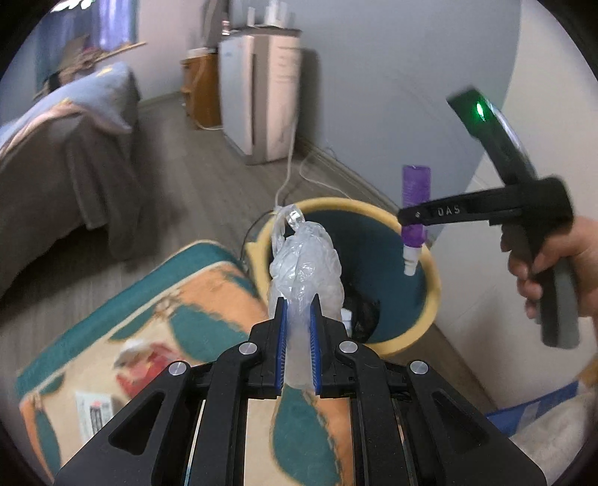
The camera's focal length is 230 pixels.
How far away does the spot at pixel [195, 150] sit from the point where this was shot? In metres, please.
Maybe 1.048 metres.
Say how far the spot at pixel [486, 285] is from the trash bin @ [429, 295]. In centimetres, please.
It's about 22.0 centimetres.
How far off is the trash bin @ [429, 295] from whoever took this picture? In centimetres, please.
Around 27.1 centimetres.
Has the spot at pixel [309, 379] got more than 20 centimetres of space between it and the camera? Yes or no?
No
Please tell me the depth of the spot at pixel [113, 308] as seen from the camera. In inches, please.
9.0 inches, roughly.
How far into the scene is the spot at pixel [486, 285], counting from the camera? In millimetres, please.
Roughly 350 millimetres from the viewpoint.
